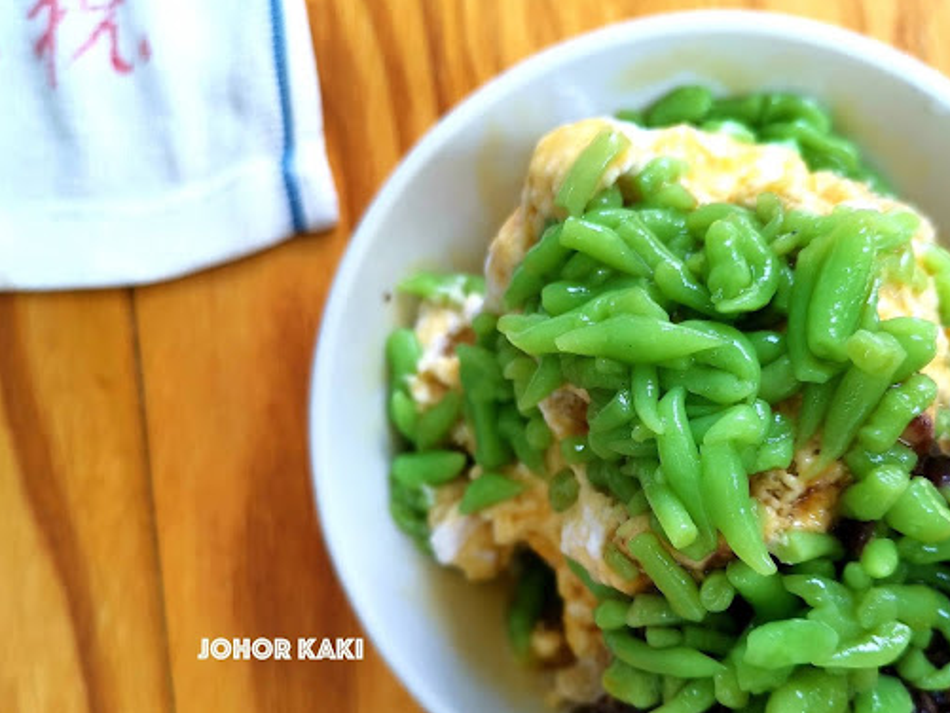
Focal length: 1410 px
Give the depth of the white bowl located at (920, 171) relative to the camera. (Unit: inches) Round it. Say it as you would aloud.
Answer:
ten inches
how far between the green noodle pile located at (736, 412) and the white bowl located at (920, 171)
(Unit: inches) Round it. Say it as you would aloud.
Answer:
three inches
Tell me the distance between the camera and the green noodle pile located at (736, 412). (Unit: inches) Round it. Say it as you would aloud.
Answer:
eight inches
